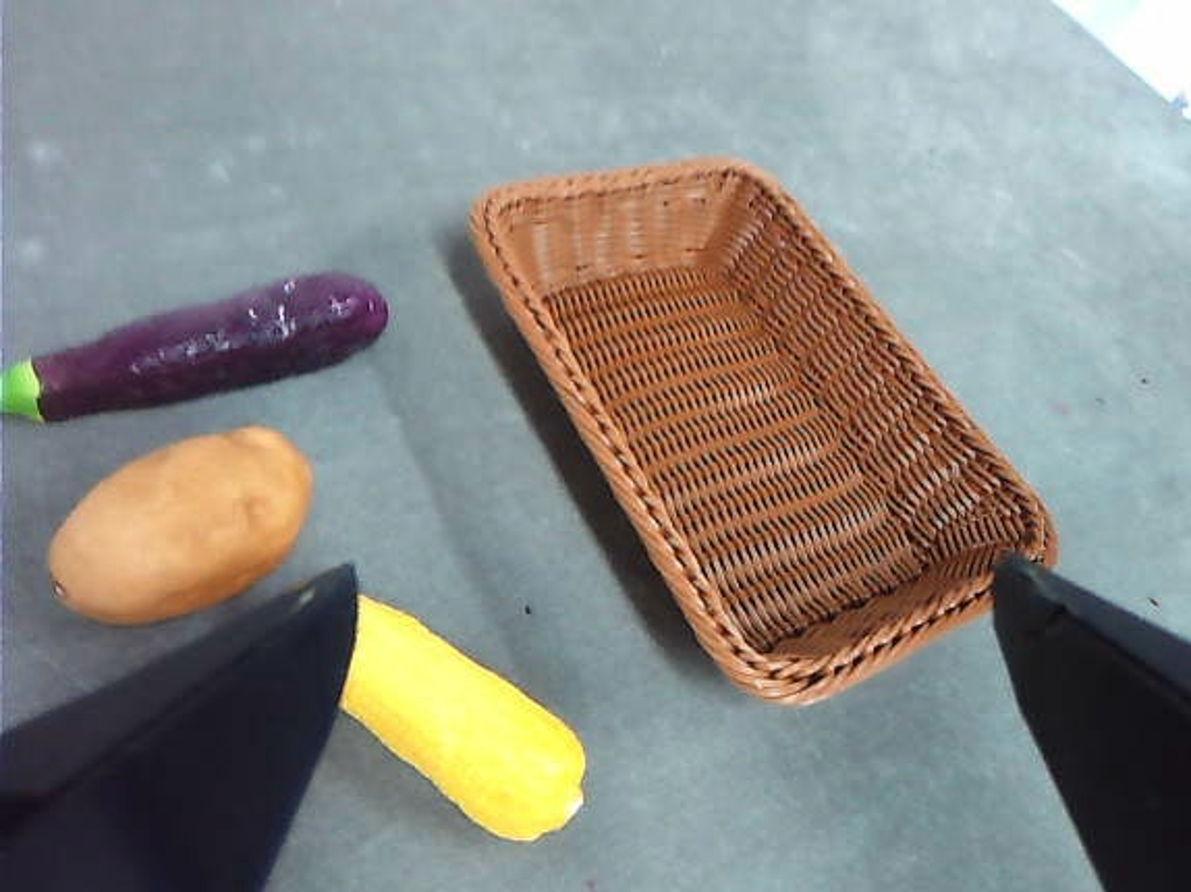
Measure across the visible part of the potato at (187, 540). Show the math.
Actual size ≈ 6.0 cm
Endpoints: (150, 453), (214, 601)
Size in pixels = √((214 − 150)² + (601 − 453)²) = 161 px
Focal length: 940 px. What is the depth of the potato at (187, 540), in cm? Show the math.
Distance = focal length × actual size / size in pixels = 940 × 6.0 / 161 = 35.0 cm
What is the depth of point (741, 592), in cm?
44.3
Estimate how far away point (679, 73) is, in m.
0.727
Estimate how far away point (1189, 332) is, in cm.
71.5
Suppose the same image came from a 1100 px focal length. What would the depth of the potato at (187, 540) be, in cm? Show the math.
Distance = focal length × actual size / size in pixels = 1100 × 6.0 / 161 = 41.0 cm
